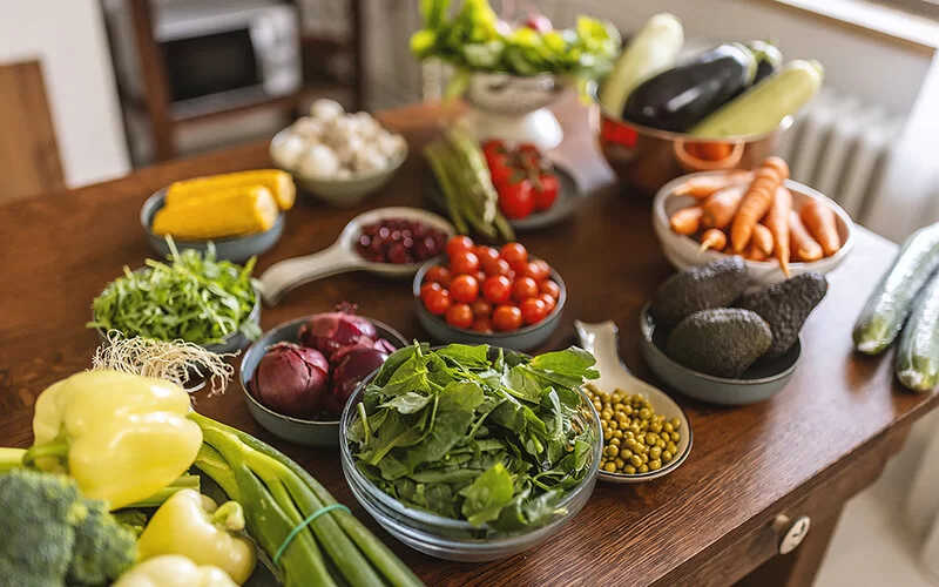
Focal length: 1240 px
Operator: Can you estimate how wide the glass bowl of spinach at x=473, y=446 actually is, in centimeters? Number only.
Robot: 20.4
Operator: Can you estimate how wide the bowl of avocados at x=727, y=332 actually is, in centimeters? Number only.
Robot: 17.2
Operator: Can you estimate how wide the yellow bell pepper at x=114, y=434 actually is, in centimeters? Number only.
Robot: 9.9
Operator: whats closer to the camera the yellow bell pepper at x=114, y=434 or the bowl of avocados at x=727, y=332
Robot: yellow bell pepper
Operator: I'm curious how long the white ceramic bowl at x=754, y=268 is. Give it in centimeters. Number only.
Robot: 20.6
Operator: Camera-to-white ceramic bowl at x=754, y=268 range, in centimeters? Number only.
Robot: 122.4
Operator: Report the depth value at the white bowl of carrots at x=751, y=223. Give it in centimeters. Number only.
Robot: 125.7
